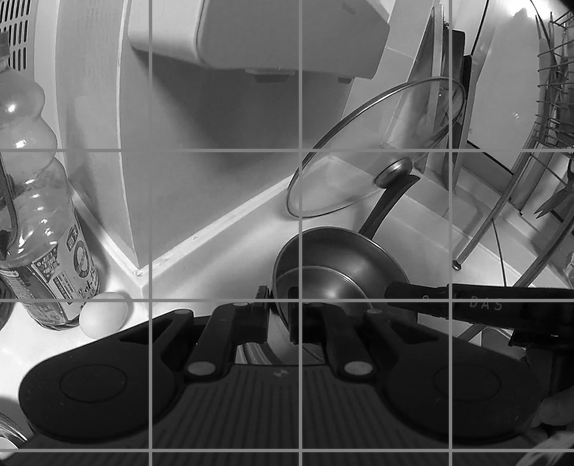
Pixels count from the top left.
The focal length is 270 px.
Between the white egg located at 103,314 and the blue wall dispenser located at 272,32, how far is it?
28.1 cm
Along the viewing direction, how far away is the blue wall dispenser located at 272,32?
11.6 cm
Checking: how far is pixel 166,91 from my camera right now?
16.6 cm
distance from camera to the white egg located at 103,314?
21.9 cm
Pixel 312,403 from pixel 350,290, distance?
17.5 cm
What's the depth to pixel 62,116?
22.2 cm
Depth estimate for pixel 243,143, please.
28.7 cm
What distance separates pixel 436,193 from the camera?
49.2 cm
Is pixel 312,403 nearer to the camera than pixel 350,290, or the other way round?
Pixel 312,403
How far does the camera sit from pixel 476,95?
47.0 cm
